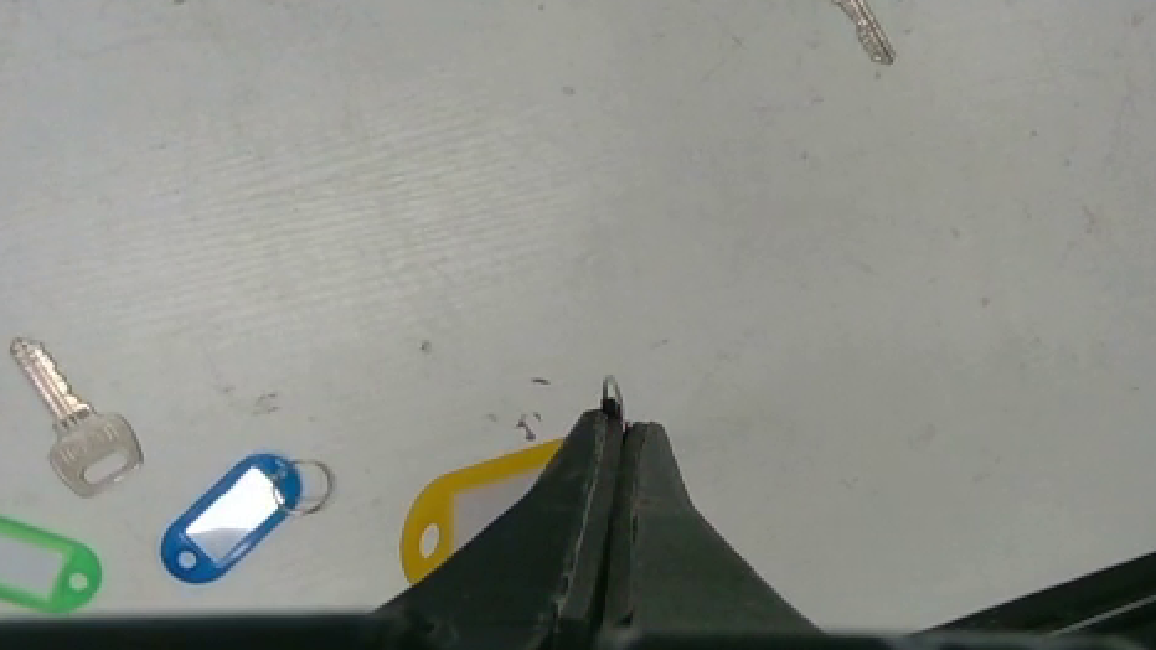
> Looking at this photo's reflection in a mirror, which side of the picture is the blue tag at (256, 494) on, left or right? Answer in JSON.
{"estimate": "right"}
> Reading the photo left to right like a line of English text, do you come to the blue tag at (256, 494) before or after the photo's centre? Answer in JSON.
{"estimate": "before"}
